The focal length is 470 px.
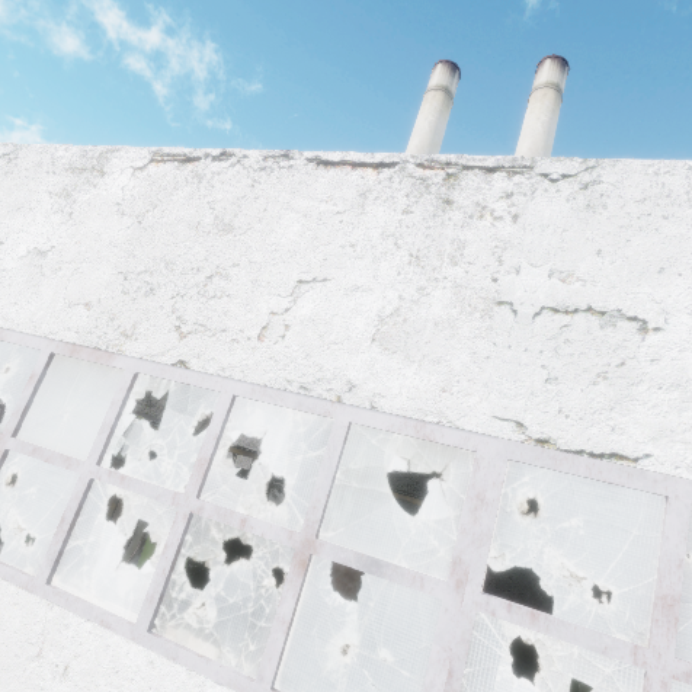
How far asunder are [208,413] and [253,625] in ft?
49.8

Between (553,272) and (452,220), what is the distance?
1122 millimetres

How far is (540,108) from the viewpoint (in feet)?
92.7

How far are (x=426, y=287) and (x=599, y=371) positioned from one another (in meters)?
1.70

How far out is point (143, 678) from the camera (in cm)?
394

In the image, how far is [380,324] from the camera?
175 inches

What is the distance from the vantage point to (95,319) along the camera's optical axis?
5.75 metres

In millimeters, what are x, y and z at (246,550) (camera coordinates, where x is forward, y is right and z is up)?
(16518, -3513, -7338)

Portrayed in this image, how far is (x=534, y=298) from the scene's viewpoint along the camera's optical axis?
4.03 meters

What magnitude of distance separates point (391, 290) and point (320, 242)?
1.04 metres

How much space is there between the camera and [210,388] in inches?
192

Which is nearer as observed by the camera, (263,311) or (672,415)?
(672,415)

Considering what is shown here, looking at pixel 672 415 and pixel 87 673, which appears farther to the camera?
pixel 87 673

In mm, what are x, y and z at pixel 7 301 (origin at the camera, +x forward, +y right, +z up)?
(6387, -4280, 540)

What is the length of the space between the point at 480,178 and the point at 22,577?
19.9 ft

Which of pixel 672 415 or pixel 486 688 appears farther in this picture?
pixel 486 688

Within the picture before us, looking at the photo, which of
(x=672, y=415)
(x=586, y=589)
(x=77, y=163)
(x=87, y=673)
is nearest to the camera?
(x=672, y=415)

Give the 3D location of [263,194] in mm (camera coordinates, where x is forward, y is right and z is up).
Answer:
(5599, -917, 1732)

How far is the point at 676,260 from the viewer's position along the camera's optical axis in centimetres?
373

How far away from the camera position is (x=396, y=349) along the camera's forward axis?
4.29 metres

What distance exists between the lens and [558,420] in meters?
3.57

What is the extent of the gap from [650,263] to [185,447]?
25051 millimetres

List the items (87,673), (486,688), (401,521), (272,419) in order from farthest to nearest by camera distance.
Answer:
(272,419) → (486,688) → (401,521) → (87,673)
